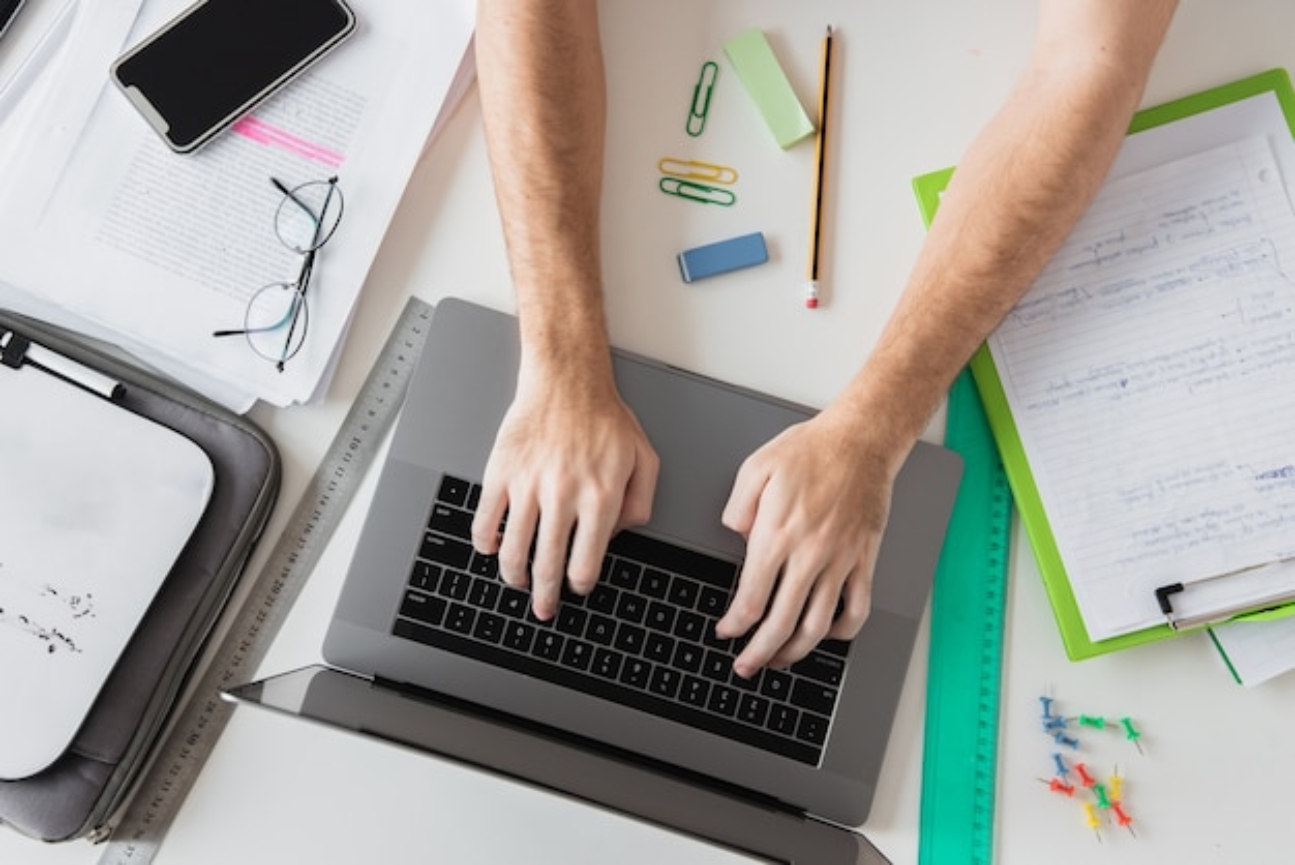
depth from camera for the pencil @ (820,176)
Reply in plain English.

Somewhere near 112.7 centimeters.

Work out how far the laptop keyboard is from the camera's viewpoint. Reply in plain English.

The laptop keyboard sits about 106.6 centimeters away.

Is the point at (172,605) at less than 200 centimeters from the camera? True or false?

True

